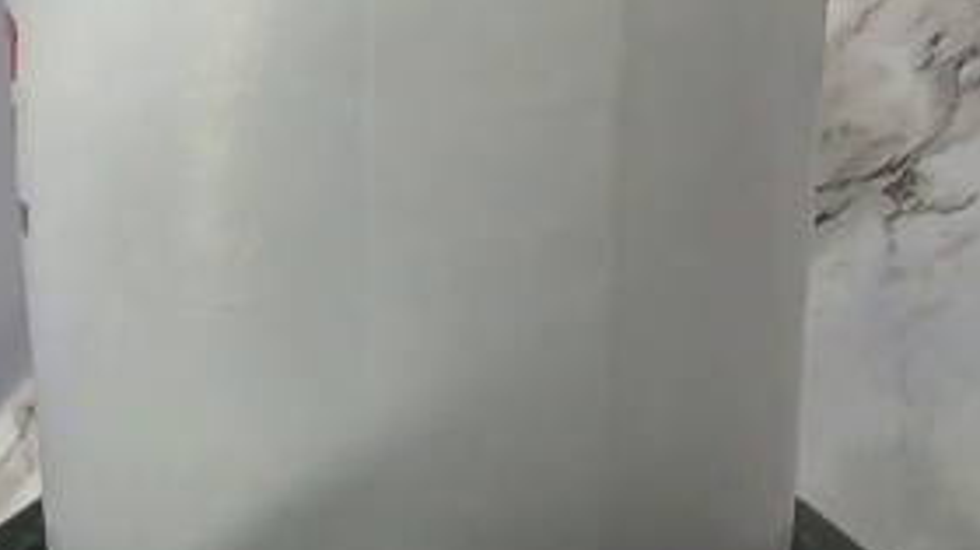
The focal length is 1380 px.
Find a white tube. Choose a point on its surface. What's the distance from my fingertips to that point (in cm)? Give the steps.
Where the fingertips would meet: pixel (436, 512), depth ≈ 14.9 cm
White tube: pixel (414, 183), depth ≈ 8.4 cm
Ahead = object depth − fingertip depth = 8.4 − 14.9 = -6.5 cm
Right of the fingertips ≈ 0.1 cm
Down from the fingertips ≈ -2.8 cm
Total distance = √(ahead² + right² + down²) = √((-6.5)² + 0.1² + (-2.8)²) = 7.1 cm
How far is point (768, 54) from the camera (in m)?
0.09
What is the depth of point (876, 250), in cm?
21.4
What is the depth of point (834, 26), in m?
0.22
